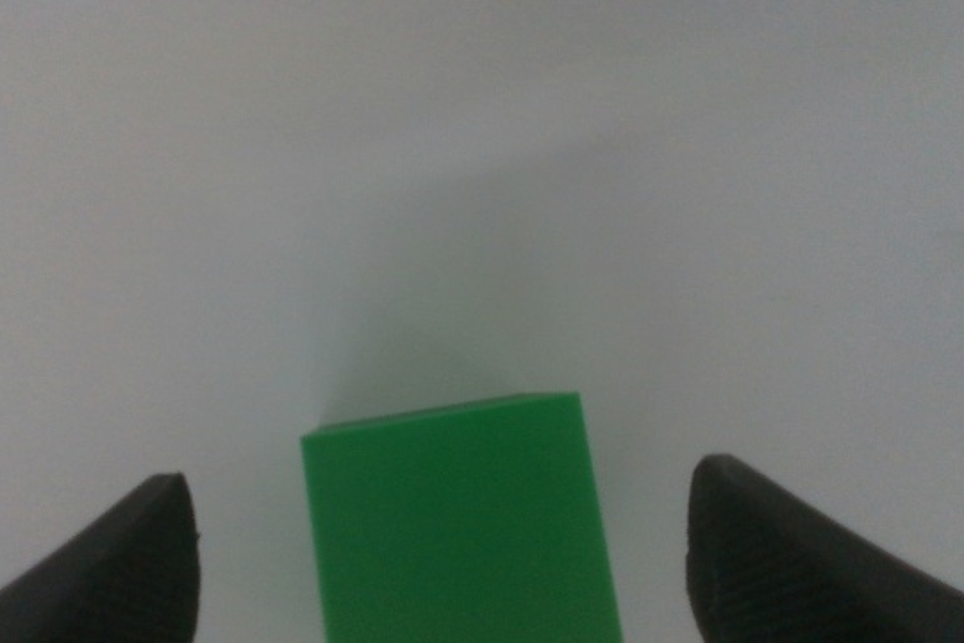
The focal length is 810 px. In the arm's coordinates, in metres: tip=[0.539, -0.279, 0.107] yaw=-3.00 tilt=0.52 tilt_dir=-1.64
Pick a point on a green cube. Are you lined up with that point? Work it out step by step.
Green cube: pixel (465, 520)
Where the gripper would land: (435, 520)
Offset right in the image ≈ 0.005 m
Offset up in the image ≈ 0.000 m
Image right, in the arm's axes = (cos(yaw), sin(yaw)) = (cos(-3.00), sin(-3.00)) = (-0.990, -0.141)
Image up, in the arm's axes = (-sin(yaw), cos(yaw)) = (0.141, -0.990)
Move = offset right × image right + offset up × image up = 0.005 × (-0.990, -0.141) + 0.000 × (0.141, -0.990) = (-0.005, -0.001) m
Goal = tip + move = (0.539, -0.279) + (-0.005, -0.001) = (0.534, -0.280) m
Distance to move = √((-0.005)² + (-0.001)²) = 0.005 m
Lined up (within 0.02 m)? 0.005 < 0.02, so yes
